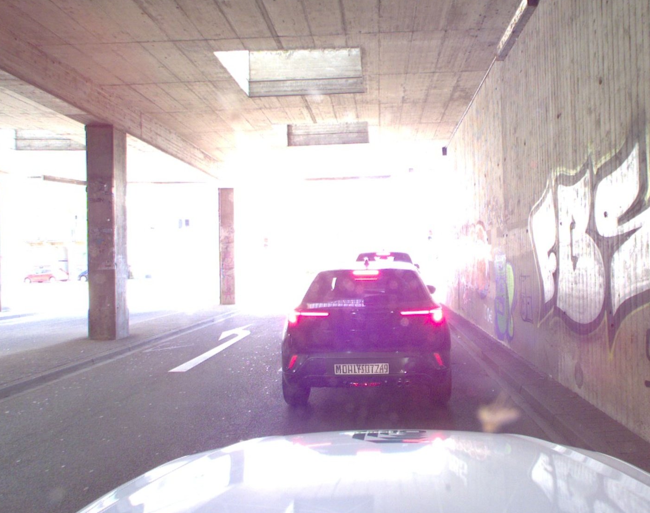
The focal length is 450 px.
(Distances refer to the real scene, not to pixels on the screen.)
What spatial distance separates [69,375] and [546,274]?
6.51 meters

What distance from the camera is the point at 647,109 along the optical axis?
314 cm

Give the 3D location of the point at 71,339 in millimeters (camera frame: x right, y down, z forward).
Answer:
(-4702, 1574, 9299)

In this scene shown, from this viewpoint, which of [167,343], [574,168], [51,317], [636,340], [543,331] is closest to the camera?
[636,340]

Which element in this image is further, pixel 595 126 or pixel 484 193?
pixel 484 193

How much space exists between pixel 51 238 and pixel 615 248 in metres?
57.6

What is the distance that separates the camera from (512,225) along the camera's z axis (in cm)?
665

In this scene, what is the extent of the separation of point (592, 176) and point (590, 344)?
5.28ft

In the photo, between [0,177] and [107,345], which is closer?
[107,345]

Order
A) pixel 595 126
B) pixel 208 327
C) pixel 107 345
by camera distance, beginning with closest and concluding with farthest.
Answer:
1. pixel 595 126
2. pixel 107 345
3. pixel 208 327

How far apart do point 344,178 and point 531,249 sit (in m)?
12.5

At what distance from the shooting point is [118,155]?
30.6 feet

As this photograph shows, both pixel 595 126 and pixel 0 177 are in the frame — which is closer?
pixel 595 126

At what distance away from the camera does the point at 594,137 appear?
3974 millimetres

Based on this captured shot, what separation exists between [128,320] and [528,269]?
300 inches

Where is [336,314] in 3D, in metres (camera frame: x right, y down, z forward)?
(0.15, 0.56, 4.43)

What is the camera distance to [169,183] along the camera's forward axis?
18.7 meters

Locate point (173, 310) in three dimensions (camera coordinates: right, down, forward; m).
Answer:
(-4.76, 1.76, 15.45)

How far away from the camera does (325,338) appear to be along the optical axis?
14.8ft

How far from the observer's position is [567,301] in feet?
15.3

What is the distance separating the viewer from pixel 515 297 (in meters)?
6.59

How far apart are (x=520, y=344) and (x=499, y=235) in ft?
6.34

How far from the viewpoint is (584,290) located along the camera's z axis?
13.9 ft
